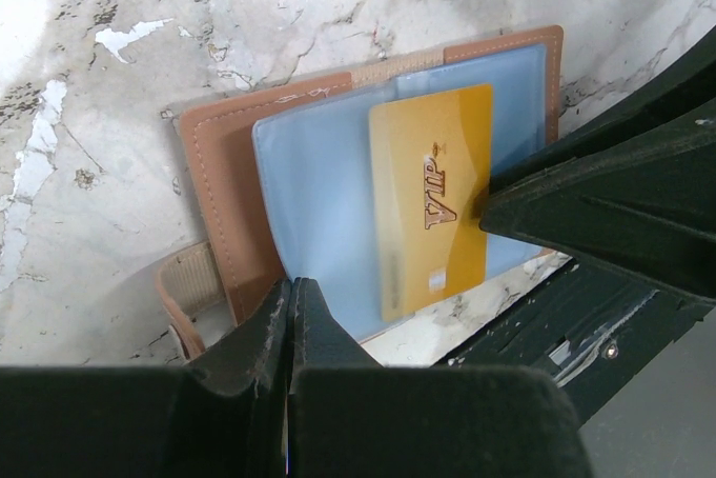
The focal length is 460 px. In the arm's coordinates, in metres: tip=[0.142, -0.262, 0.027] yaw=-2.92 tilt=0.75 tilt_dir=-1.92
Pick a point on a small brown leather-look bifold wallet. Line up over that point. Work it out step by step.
Small brown leather-look bifold wallet: at (234, 259)
Where the gripper would land: (277, 272)
Offset right in the image ≈ -0.017 m
Offset up in the image ≈ 0.009 m
Image right, in the arm's axes = (cos(yaw), sin(yaw)) = (cos(-2.92), sin(-2.92)) = (-0.976, -0.220)
Image up, in the arm's axes = (-sin(yaw), cos(yaw)) = (0.220, -0.976)
Move = offset right × image right + offset up × image up = -0.017 × (-0.976, -0.220) + 0.009 × (0.220, -0.976) = (0.019, -0.005) m
Target = tip + move = (0.142, -0.262) + (0.019, -0.005) = (0.161, -0.267) m
Length of the move = √(0.019² + (-0.005)²) = 0.01965 m
Lined up already (within 0.02 m)? 0.01965 < 0.02, so yes
